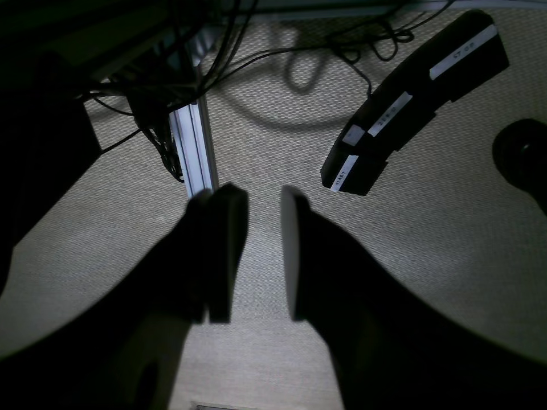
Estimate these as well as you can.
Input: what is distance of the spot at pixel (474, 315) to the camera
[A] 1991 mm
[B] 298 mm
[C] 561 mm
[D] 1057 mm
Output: [D] 1057 mm
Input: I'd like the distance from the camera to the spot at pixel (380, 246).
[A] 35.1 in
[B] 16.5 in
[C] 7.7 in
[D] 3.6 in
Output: [A] 35.1 in
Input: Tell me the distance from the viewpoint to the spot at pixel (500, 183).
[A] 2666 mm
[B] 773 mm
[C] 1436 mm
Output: [B] 773 mm
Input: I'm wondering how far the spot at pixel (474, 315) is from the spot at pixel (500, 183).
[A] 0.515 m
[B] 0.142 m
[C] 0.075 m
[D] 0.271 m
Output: [A] 0.515 m
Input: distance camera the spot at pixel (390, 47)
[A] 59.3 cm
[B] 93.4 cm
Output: [A] 59.3 cm
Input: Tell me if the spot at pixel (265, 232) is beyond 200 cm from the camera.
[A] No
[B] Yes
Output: [A] No
